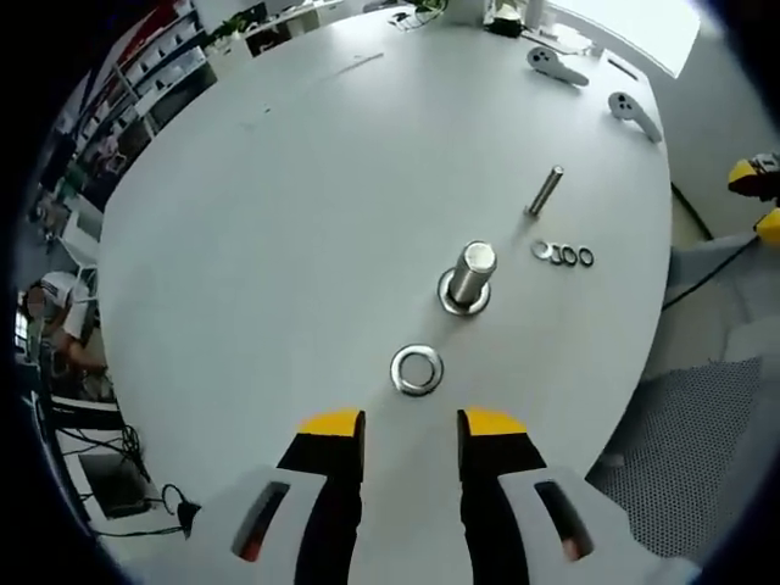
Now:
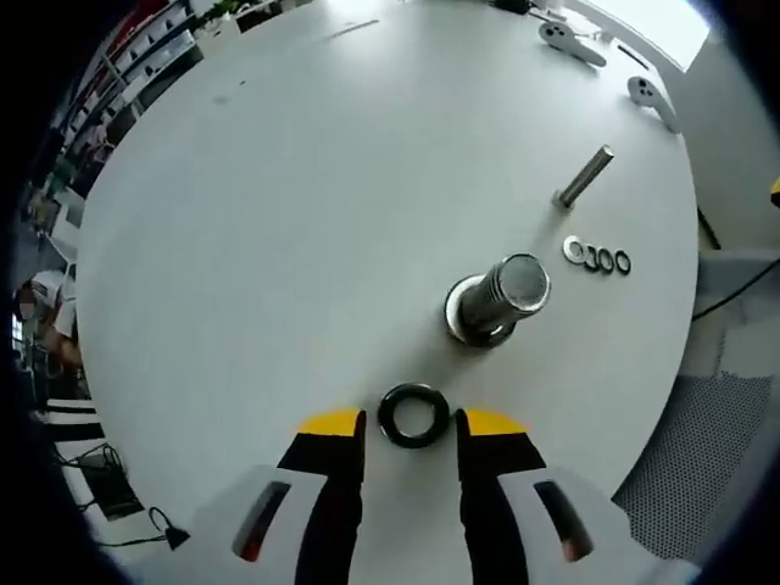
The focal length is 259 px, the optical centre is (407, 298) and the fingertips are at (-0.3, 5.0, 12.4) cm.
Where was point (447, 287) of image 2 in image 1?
[438, 276]
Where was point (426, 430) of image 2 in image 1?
[427, 382]
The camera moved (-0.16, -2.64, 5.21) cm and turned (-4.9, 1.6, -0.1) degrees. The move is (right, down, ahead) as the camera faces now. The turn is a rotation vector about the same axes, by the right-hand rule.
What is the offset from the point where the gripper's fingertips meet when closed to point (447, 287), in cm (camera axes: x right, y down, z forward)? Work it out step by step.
Match in image 1: (438, 276)
Lens distortion: small
With the camera's turn undone = (438, 276) rotated by (4.9, -1.6, 0.1) degrees = (431, 254)
Parallax in y = 254 - 287 = -33 px
Pixels from centre = 254 - 298 = -44 px
Depth = (focal length × move down - pixels from centre × move ahead) / parallax = (259 × (-2.64) - (-44) × 5.21) / (-33) = (-683.76 - (-229.24)) / (-33) = -454.52 / (-33) = 13.8 cm
Right of the camera = (x - centre x) × depth / focal length = (447 - 407) × 13.8 / 259 = 2.1 cm
Down from the camera = (y - centre y) × depth / focal length = (287 - 298) × 13.8 / 259 = -0.6 cm
From the fingertips = (right, down, depth) - fingertips = (2.1, -0.6, 13.8) - (-0.3, 5.0, 12.4) = (2.4, -5.6, 1.4) cm
Between the fingers? no
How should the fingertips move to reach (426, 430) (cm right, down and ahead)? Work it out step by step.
Match in image 1: (427, 382)
Lens distortion: too large to triangulate
Depth by eye ≈ 12.4 cm
Right of the camera ≈ 1.0 cm
Down from the camera ≈ 7.0 cm
From the fingertips = (right, down, depth) - fingertips = (1.0, 7.0, 12.4) - (-0.3, 5.0, 12.4) = (1.3, 2.0, 0.0) cm
Between the fingers? no
